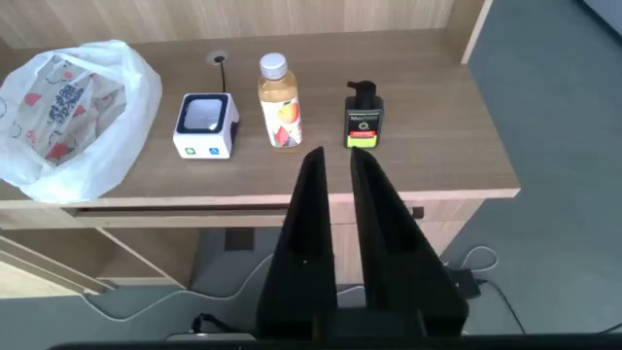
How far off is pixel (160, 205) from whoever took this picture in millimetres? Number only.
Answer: 534
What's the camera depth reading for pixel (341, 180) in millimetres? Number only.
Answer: 543
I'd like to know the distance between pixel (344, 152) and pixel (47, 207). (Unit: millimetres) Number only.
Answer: 549
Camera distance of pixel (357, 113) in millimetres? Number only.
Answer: 513
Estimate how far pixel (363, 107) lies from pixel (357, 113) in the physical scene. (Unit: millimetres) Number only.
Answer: 14
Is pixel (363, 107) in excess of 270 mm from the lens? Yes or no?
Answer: Yes
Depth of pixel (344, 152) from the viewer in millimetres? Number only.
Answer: 574
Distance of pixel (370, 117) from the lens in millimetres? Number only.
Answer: 518
